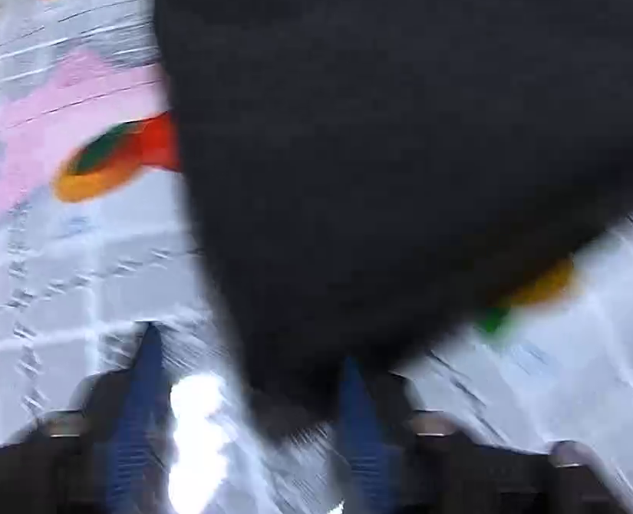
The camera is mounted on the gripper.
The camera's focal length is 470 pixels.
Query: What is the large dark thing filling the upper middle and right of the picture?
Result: It is a piece of black fabric.
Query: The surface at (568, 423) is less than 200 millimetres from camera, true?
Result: Yes
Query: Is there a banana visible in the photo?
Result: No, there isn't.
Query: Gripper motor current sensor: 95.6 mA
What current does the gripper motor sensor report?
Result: The gripper motor sensor reports 95.6 mA.
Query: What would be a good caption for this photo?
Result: A gripper with blue fingertips at a dark cloth above a shiny, colorfully printed surface.
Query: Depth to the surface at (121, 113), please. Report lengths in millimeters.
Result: 214 millimetres
